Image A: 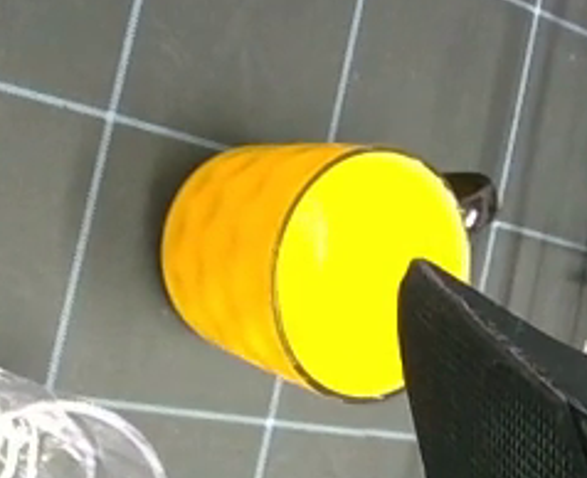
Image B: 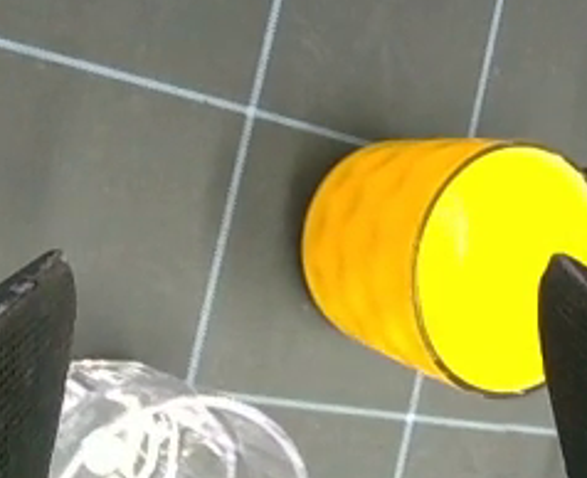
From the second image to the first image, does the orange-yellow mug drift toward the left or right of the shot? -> left
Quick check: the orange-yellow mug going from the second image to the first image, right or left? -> left
